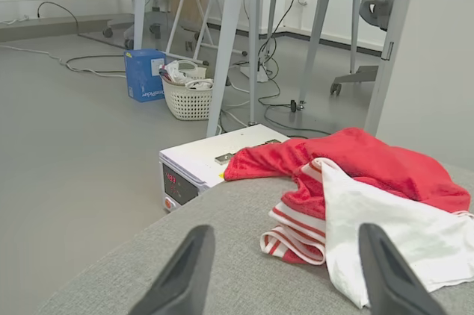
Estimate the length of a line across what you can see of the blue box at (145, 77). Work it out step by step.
True size ≈ 21.5 cm
Endpoints: (145, 48), (145, 101)
Apparent size = 101 - 48 = 53 px
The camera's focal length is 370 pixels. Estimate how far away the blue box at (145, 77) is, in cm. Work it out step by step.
Distance from the camera = focal length · true size / apparent size = 370 · 21.5 / 53 = 150.1 cm
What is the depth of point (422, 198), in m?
0.318
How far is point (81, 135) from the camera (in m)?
1.378
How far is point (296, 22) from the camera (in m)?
2.987
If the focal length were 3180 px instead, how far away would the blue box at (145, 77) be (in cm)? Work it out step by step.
Distance from the camera = focal length · true size / apparent size = 3180 · 21.5 / 53 = 1290.0 cm
